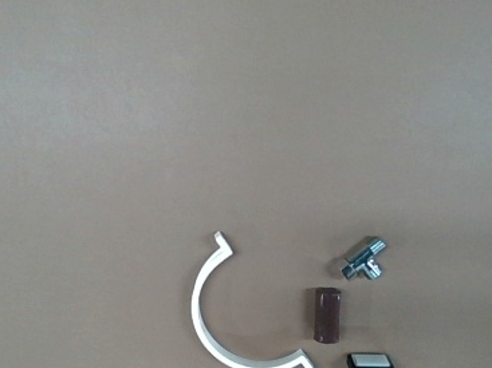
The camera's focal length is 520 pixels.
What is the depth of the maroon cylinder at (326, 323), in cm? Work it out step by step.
True size ≈ 6.4 cm
Edges: (325, 343), (328, 288)
Size in the image = sqrt((328 - 325)^2 + (343 - 288)^2) = 55 px
Depth = focal length * true size / size in the image = 520 * 6.4 / 55 = 60.5 cm
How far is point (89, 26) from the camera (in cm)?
58.0
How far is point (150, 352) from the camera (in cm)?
64.4
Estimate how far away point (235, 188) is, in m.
0.604
